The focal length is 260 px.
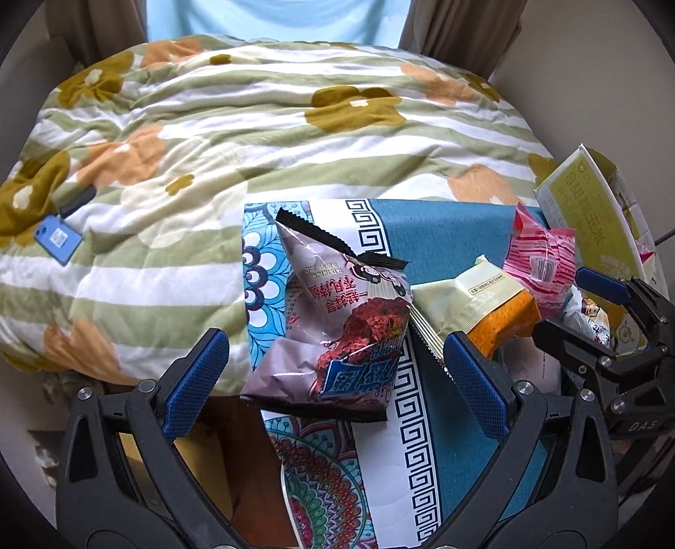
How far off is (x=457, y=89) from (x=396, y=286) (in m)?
0.918

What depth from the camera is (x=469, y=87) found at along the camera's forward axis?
29.15 inches

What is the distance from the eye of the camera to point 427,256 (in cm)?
23.5

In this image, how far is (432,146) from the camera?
544 millimetres

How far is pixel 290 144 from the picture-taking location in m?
0.508

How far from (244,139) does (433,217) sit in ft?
1.438

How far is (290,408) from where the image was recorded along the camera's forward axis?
0.376 ft

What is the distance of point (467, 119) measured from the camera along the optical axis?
68.3 cm

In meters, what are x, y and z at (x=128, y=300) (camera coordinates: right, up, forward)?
(-0.367, -0.071, 0.342)

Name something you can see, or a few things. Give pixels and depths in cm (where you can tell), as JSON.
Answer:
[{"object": "pink packet", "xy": [539, 257], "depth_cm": 19.7}, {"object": "cream-and-orange packet", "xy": [484, 308], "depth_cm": 15.2}, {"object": "yellow-green box", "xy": [591, 210]}, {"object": "striped floral quilt", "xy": [252, 126], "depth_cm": 52.0}, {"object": "blue phone", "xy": [57, 238]}, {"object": "purple sponge-cake bag", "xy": [341, 320], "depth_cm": 12.8}]

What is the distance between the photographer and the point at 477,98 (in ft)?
2.404

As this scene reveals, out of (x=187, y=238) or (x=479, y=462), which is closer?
(x=479, y=462)

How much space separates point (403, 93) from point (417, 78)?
111mm

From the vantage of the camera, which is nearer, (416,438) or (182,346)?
(416,438)

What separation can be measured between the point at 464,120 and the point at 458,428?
82.7 cm

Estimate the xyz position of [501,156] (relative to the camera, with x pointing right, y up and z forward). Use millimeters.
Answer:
(502, 315, 642)

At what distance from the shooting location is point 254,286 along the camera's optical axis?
7.75 inches

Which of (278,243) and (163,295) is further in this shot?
(163,295)
